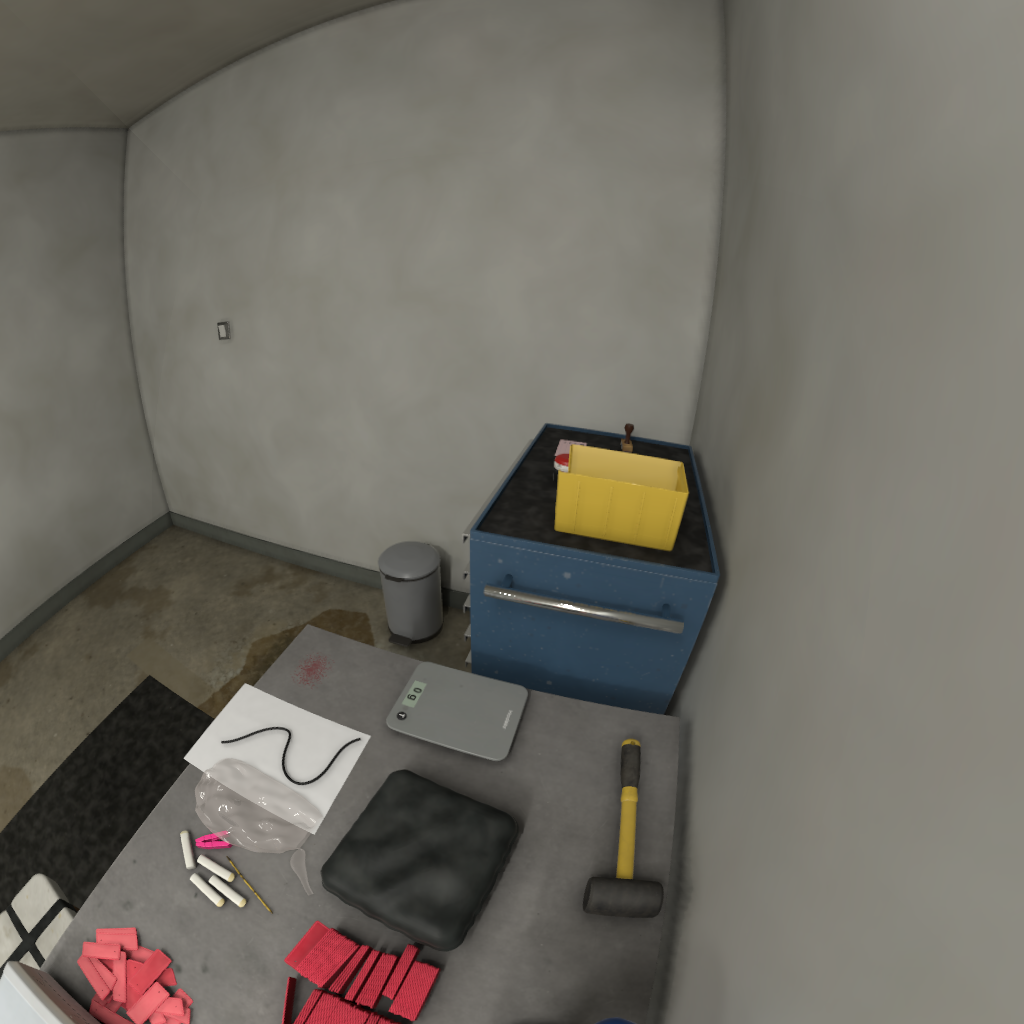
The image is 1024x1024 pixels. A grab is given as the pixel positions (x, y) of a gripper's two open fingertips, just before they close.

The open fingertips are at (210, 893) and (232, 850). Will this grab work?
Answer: No

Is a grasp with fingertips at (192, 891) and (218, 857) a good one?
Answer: Yes

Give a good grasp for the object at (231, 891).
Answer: [[204, 904], [226, 862]]

